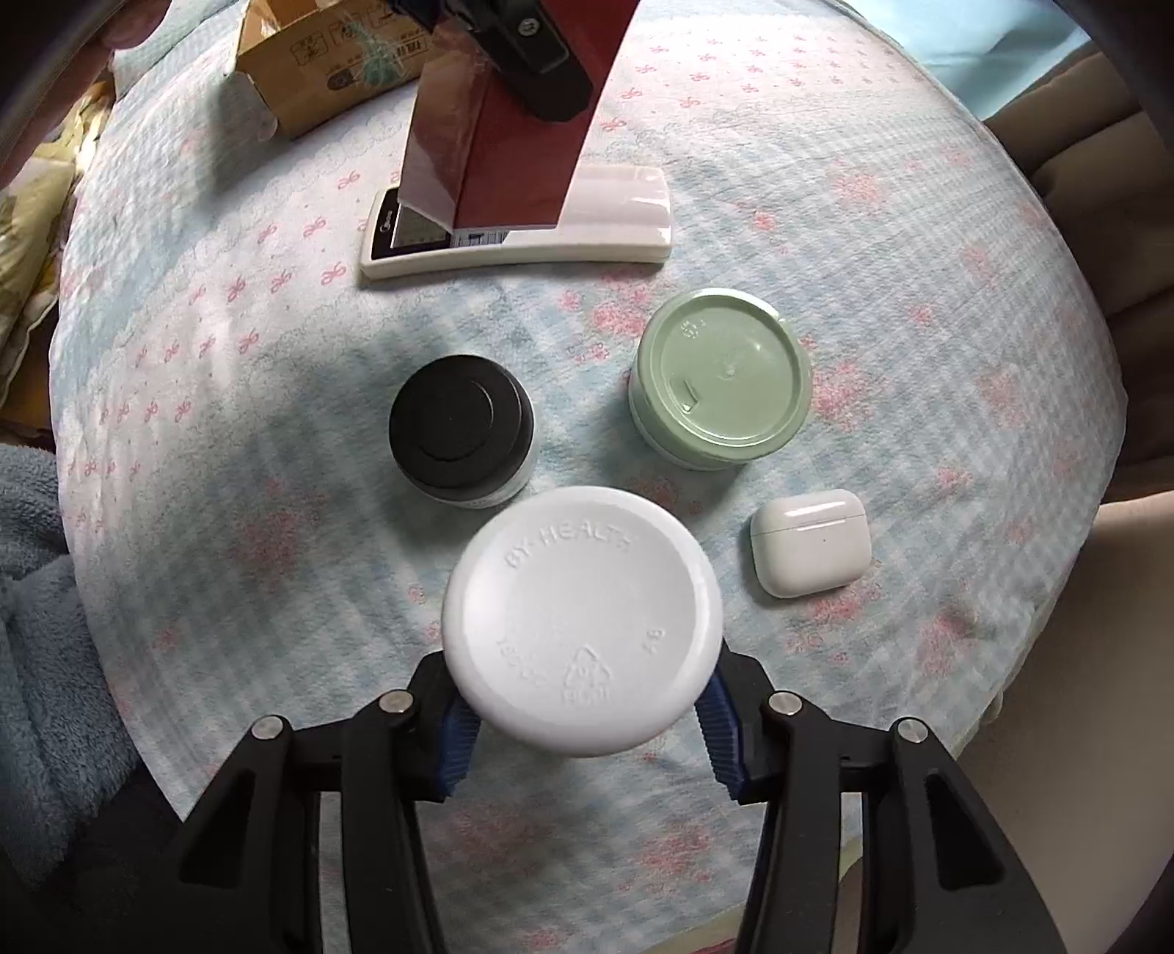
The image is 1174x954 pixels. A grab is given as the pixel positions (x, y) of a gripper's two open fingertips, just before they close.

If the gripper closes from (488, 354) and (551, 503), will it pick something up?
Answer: Yes

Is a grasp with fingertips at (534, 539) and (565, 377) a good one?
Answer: No

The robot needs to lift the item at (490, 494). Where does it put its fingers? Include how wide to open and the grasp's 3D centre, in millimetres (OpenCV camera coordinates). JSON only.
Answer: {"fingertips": [[415, 509], [534, 374]], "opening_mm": 79, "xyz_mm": [-50, -27, 191]}

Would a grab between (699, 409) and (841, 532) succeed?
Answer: No

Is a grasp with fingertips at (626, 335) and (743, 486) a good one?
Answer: Yes

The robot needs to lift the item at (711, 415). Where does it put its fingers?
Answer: [[635, 320], [780, 462]]

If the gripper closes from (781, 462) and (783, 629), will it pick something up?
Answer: No

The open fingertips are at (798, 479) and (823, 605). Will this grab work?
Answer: Yes

